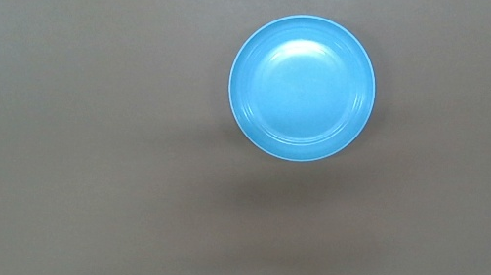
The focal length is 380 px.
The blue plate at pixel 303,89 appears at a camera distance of 52.7 centimeters.
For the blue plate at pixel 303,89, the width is 19.8 centimeters.
